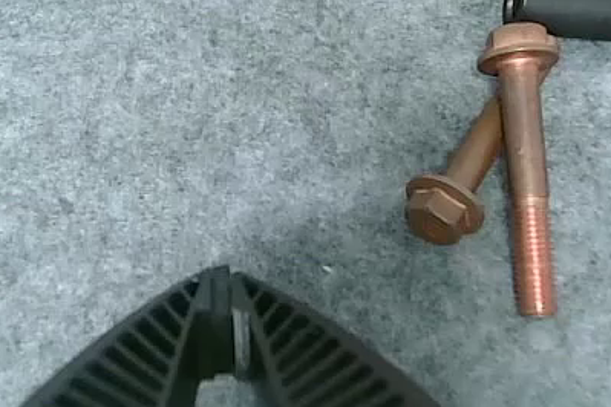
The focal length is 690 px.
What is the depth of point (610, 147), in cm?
19.6
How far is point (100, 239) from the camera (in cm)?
17.8
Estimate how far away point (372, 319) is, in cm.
17.3
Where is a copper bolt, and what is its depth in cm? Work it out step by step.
Position in the image: (522, 52)
Edge pixels: (515, 292), (518, 23)
Apparent size = √((518 - 515)² + (292 - 23)²) = 269 px
Actual size ≈ 7.1 cm
Distance from the camera = focal length · actual size / apparent size = 690 · 7.1 / 269 = 18.2 cm
